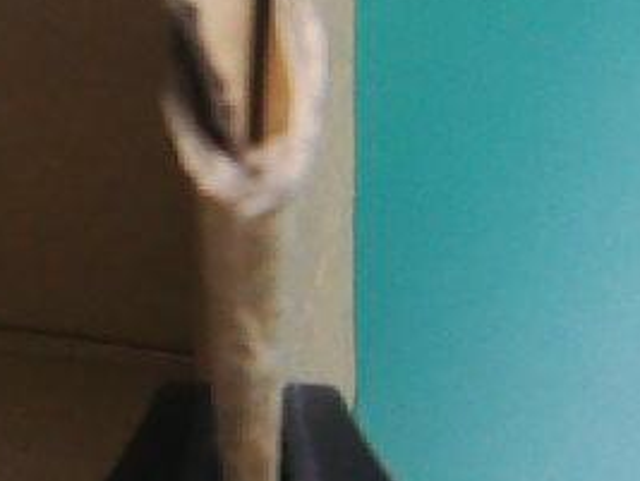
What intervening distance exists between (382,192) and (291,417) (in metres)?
0.192

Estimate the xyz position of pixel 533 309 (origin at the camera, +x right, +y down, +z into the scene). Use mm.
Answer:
(48, 16, 276)

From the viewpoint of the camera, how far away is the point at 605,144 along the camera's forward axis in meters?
0.299

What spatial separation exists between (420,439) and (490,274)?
4.5cm

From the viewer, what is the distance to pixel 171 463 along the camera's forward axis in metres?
0.100

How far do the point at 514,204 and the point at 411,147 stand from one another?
0.030m

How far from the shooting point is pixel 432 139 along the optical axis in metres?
0.304

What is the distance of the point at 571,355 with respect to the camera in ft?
0.886

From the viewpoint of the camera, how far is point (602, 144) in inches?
11.78

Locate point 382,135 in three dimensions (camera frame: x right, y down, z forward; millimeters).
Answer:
(16, -27, 306)

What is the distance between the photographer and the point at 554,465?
25.7 centimetres

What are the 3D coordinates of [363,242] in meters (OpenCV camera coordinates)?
(0.010, 0.001, 0.289)

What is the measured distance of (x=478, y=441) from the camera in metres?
0.260

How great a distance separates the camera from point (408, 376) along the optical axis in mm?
270

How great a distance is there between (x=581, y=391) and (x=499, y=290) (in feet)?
0.096

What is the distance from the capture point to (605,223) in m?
0.287
